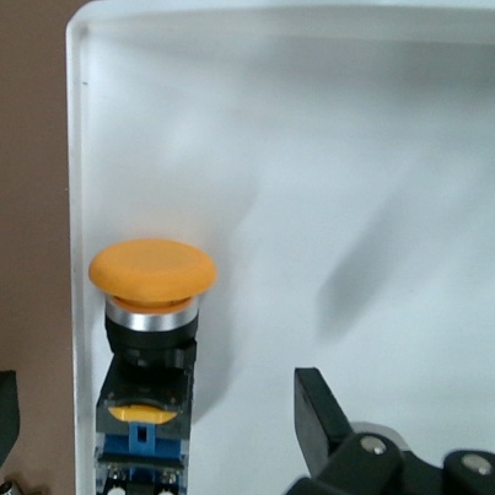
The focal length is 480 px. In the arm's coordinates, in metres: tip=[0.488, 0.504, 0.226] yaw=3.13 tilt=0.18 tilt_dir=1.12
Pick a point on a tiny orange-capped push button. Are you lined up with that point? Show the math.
Tiny orange-capped push button: pixel (152, 332)
Spot straight below the gripper: (155, 377)
Offset right in the picture ≈ 0.002 m
Offset up in the picture ≈ 0.025 m
Picture right, in the arm's axes = (cos(yaw), sin(yaw)) = (cos(3.13), sin(3.13)) = (-1.000, 0.012)
Picture up, in the arm's axes = (-sin(yaw), cos(yaw)) = (-0.012, -1.000)
Move = offset right × picture right + offset up × picture up = 0.002 × (-1.000, 0.012) + 0.025 × (-0.012, -1.000) = (-0.002, -0.025) m
Target = tip + move = (0.488, 0.504) + (-0.002, -0.025) = (0.486, 0.479) m
Distance to move = √((-0.002)² + (-0.025)²) = 0.025 m
Lined up (within 0.02 m)? 0.025 ≥ 0.02, so no
